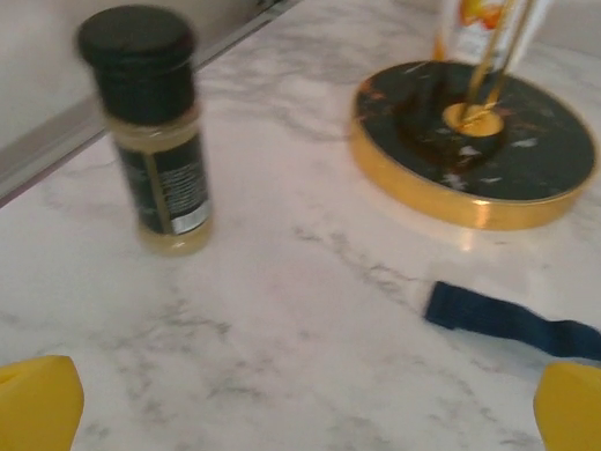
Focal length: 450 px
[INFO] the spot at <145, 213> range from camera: 8.2in
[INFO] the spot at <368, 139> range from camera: 10.5in
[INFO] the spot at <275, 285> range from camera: 8.5in
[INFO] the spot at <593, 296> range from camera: 8.7in
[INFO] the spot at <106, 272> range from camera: 8.5in
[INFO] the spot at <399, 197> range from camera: 10.1in
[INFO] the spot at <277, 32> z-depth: 15.8in
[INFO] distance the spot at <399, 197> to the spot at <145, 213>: 5.4in
